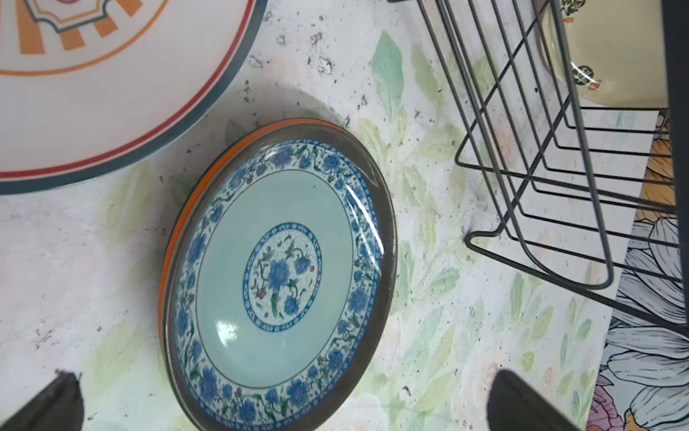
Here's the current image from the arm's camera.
Give me the depth of the orange plate at <177, 243>.
[A] 15.7cm [B] 7.7cm
Answer:
A
Give me the depth of the point at <181, 200>.
[A] 8.7cm [B] 19.0cm
Answer:
B
Give me the depth of the point at <338, 13>.
[A] 14.5cm [B] 23.2cm
Answer:
B
